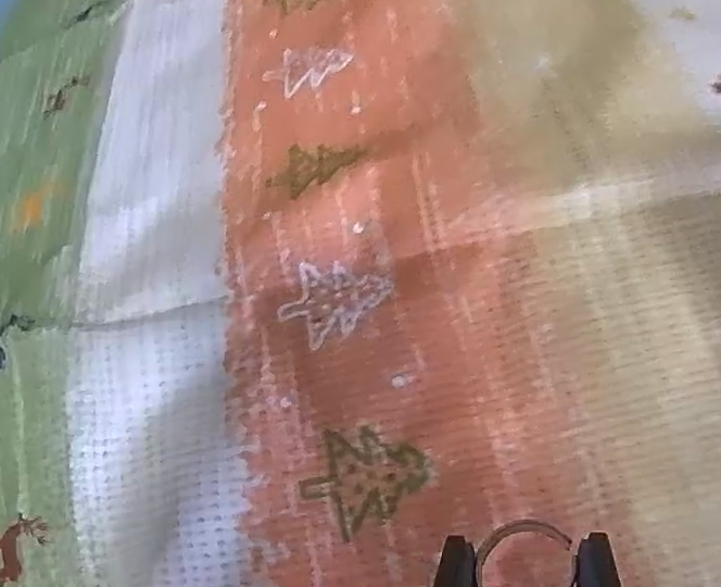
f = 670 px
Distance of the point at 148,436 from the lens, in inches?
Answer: ~8.8 inches.
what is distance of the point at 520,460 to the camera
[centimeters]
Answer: ~20.0 centimeters.
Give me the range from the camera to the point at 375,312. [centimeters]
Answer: ~23.7 centimeters.
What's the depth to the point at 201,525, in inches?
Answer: ~7.9 inches.
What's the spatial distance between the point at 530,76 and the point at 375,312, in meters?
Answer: ~0.136 meters.
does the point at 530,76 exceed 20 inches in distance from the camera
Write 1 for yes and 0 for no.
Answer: 0
